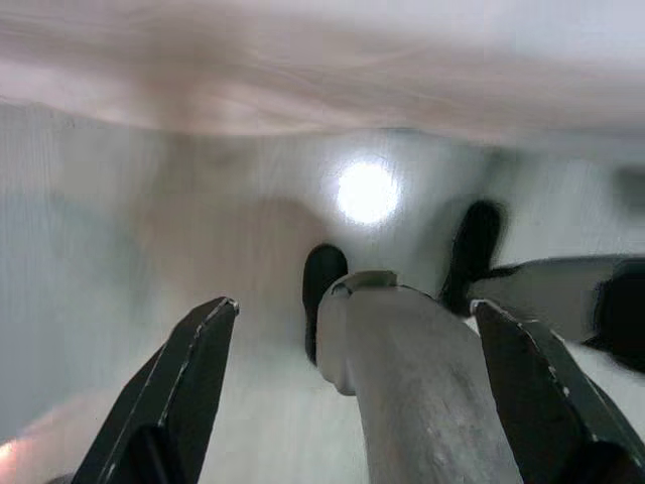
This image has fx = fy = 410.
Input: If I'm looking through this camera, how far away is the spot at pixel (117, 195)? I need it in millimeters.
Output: 574 millimeters.
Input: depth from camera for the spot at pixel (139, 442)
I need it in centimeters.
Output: 6.7 centimeters.
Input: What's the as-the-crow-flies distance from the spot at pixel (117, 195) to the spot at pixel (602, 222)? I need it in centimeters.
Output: 71.9 centimeters.
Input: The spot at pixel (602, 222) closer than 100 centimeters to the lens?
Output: Yes.
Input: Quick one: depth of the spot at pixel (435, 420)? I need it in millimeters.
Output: 131 millimeters.
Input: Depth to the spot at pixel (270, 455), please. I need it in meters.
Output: 0.674 meters.
